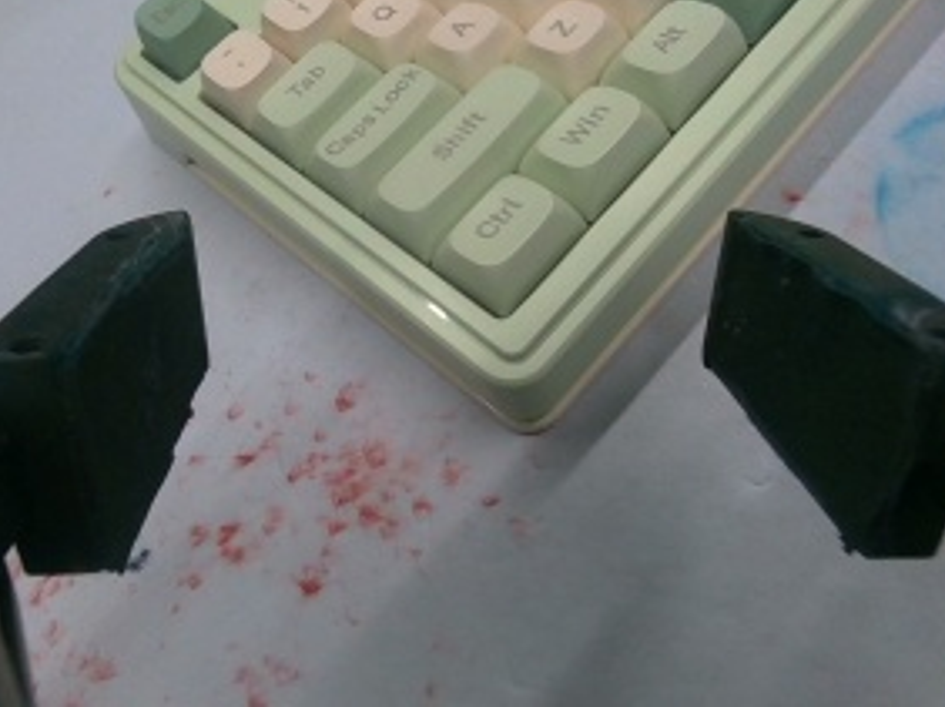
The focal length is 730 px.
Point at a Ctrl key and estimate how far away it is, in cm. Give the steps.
Position in the image: (521, 229)
Edge pixels: (465, 290), (551, 192)
Apparent size = √((551 − 465)² + (290 − 192)²) = 130 px
Real size ≈ 2.2 cm
Depth = focal length × real size / apparent size = 730 × 2.2 / 130 = 12.4 cm
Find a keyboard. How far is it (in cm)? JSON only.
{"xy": [490, 92], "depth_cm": 13.7}
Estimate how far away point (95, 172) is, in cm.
21.2
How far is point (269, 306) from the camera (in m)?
0.168
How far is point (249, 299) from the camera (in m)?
0.171
